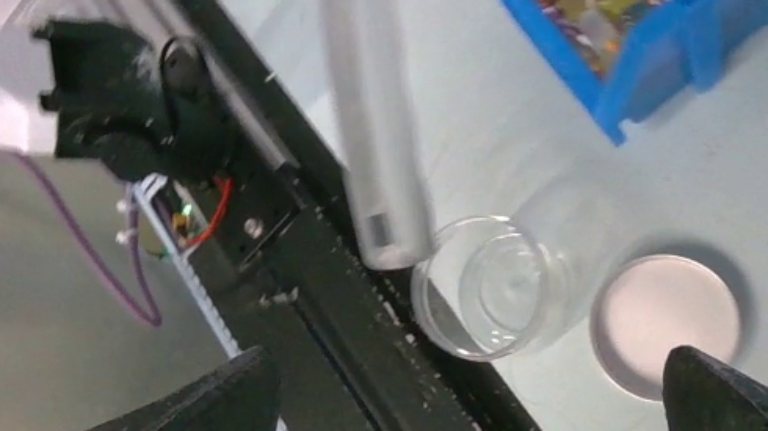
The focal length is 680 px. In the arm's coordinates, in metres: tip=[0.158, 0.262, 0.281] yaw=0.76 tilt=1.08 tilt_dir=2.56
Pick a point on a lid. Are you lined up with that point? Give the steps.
Lid: pixel (666, 304)
Spot straight below the gripper: (660, 372)
Error right in the image ≈ 0.006 m
Error up in the image ≈ 0.040 m
Image right, in the arm's axes = (cos(yaw), sin(yaw)) = (cos(0.76), sin(0.76)) = (0.725, 0.689)
Image up, in the arm's axes = (-sin(yaw), cos(yaw)) = (-0.689, 0.725)
Move = error right · image right + error up · image up = 0.006 · (0.725, 0.689) + 0.040 · (-0.689, 0.725) = (-0.023, 0.033) m
New position = tip + move = (0.158, 0.262) + (-0.023, 0.033) = (0.135, 0.295) m
Length of the move = √((-0.023)² + 0.033²) = 0.040 m
Lined up (within 0.02 m)? 0.040 ≥ 0.02, so no
